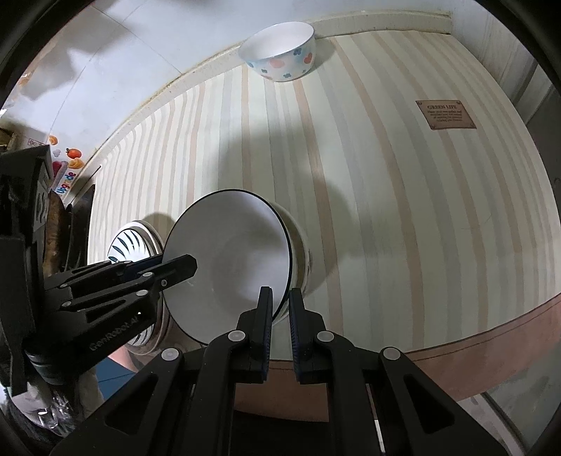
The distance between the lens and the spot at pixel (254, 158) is 26.8 centimetres.
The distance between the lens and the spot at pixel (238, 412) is 22.4 centimetres.
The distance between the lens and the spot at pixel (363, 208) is 21.0 centimetres.
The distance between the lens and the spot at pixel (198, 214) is 17.2 centimetres.
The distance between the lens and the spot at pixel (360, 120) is 22.2 centimetres.
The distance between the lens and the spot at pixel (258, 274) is 17.9 centimetres.
